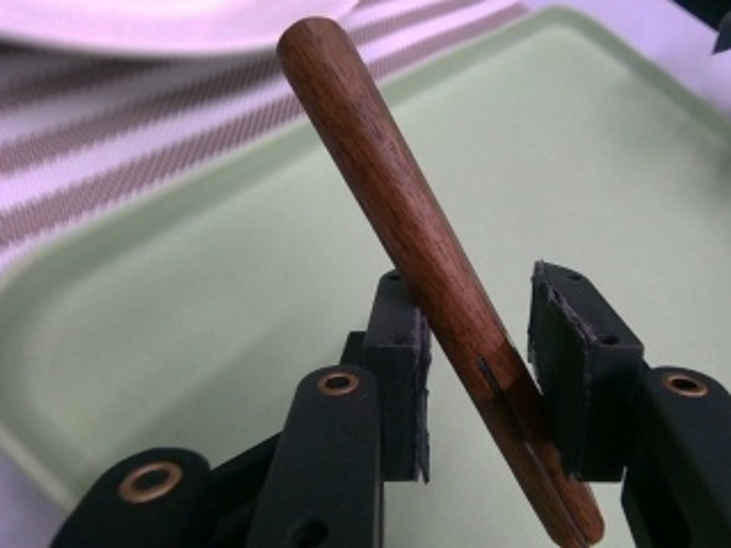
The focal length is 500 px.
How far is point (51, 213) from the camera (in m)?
0.140
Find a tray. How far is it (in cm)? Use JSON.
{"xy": [151, 334], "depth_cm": 13.1}
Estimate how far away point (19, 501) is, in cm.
10.5
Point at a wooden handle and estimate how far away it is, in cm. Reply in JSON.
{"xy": [323, 67], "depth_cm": 7.6}
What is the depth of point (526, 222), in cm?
21.4
